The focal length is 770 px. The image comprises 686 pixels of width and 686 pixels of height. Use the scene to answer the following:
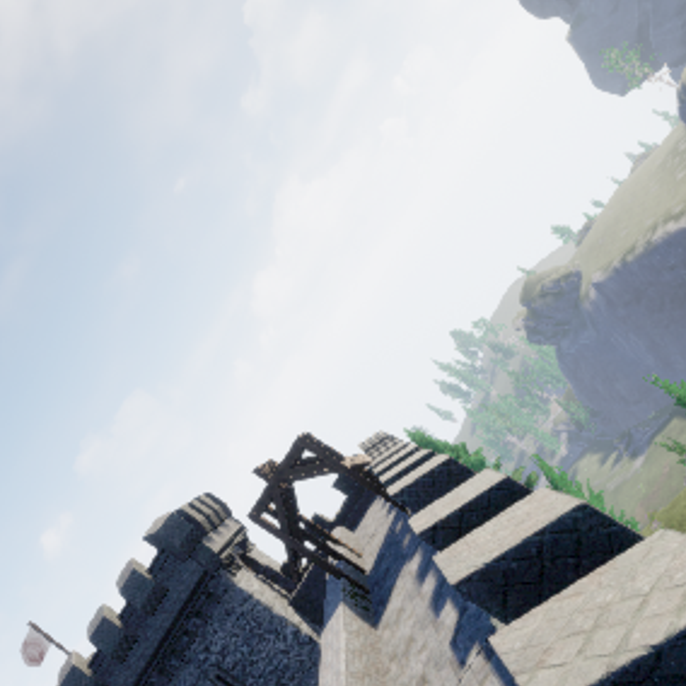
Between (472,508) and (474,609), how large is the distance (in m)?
4.61

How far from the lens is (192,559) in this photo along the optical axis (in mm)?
33973

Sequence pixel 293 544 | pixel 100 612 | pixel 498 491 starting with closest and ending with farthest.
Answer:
1. pixel 498 491
2. pixel 293 544
3. pixel 100 612

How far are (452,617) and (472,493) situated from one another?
553 cm

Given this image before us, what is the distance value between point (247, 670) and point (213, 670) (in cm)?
149

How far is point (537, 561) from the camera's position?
7045 mm

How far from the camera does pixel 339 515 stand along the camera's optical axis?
4109 cm

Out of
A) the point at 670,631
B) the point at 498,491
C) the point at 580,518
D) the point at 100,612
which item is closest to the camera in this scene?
the point at 670,631

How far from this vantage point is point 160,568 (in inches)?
1332

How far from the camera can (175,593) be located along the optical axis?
3381 cm

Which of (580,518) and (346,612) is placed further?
(346,612)

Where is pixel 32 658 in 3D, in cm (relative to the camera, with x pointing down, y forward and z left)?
(1737, 4011, 1716)

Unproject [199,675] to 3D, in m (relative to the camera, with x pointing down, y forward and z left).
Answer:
(14.77, 34.00, 6.64)

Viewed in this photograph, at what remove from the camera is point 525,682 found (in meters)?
4.44

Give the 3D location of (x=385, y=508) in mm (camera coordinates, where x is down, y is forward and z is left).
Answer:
(6953, 33648, -1370)

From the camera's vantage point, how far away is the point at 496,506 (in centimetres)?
1004

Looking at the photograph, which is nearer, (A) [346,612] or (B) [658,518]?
(A) [346,612]

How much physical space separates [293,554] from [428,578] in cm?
837

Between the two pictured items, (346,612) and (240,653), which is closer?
(346,612)

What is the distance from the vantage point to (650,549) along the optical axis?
5210 millimetres

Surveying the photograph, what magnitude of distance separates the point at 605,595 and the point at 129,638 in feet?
107

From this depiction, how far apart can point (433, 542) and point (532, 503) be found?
90.8 inches

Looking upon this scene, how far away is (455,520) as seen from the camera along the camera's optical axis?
10.0 meters
